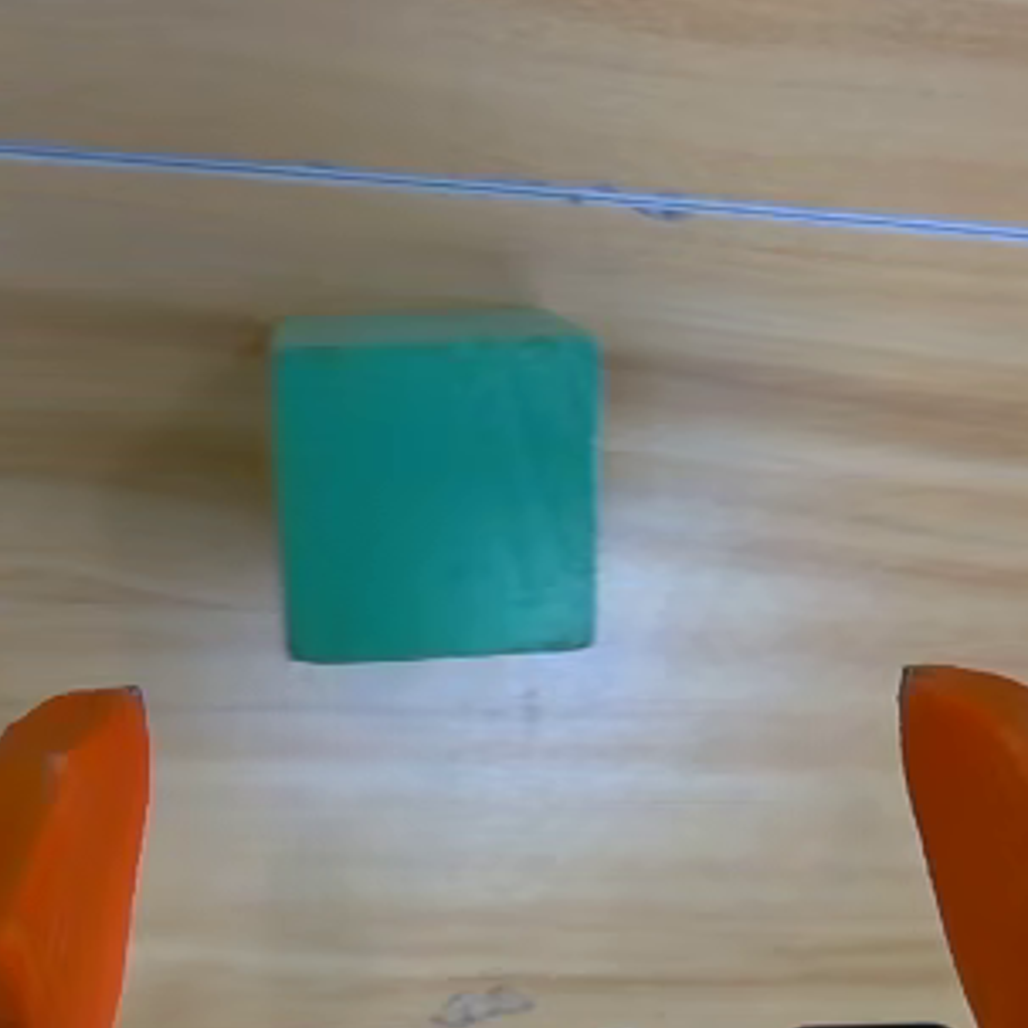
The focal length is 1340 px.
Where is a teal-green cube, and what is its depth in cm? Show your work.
Pixel: (435, 486)
Opposite edges: (275, 492), (597, 480)
Span in pixels = sqrt((597 - 275)**2 + (492 - 480)**2) = 322 px
True span ~ 3.9 cm
Distance = focal length * true span / span in pixels = 1340 * 3.9 / 322 = 16.2 cm
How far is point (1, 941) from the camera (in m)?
0.100
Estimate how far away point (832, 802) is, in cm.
23.2
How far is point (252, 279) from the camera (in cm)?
19.2
